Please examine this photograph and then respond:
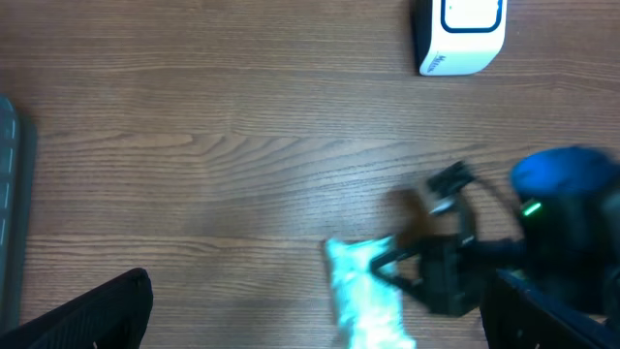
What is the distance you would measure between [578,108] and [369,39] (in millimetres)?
301

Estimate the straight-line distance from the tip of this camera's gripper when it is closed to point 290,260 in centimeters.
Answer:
28.1

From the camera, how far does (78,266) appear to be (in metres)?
0.353

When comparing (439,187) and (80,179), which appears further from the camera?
(80,179)

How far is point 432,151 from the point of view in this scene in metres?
0.401

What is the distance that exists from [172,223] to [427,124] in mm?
337

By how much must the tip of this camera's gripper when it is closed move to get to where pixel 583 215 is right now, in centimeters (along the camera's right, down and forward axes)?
(16.3, -1.0, 9.0)

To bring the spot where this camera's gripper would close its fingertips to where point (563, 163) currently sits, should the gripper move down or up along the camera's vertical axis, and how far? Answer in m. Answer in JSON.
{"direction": "up", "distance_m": 0.042}

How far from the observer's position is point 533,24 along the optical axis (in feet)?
1.446

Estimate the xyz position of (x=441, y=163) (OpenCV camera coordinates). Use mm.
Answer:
(164, -16, 399)

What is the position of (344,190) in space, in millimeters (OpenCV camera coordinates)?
(39, 18, 385)

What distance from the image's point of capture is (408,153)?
39.8 cm

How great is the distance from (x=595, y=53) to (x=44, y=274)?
2.495 ft

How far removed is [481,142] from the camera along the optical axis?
40.7cm

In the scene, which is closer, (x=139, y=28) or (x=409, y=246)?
(x=409, y=246)

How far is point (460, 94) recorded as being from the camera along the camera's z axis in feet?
1.365

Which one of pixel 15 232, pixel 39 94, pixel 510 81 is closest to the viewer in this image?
pixel 15 232

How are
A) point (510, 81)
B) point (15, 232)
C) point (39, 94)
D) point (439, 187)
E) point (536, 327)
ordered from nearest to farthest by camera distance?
point (536, 327) → point (439, 187) → point (15, 232) → point (39, 94) → point (510, 81)

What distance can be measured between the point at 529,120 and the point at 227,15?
1.397ft

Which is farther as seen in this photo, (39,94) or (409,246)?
(39,94)

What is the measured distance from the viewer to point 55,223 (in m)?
0.359

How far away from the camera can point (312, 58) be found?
41.0cm

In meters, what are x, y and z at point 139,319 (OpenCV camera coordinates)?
(-0.049, 0.040, 0.088)

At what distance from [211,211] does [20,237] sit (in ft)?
0.700

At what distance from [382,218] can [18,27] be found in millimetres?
512

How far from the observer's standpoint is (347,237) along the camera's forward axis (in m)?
0.376

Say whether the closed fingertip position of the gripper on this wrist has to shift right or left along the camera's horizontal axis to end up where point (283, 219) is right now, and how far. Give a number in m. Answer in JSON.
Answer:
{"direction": "left", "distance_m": 0.034}
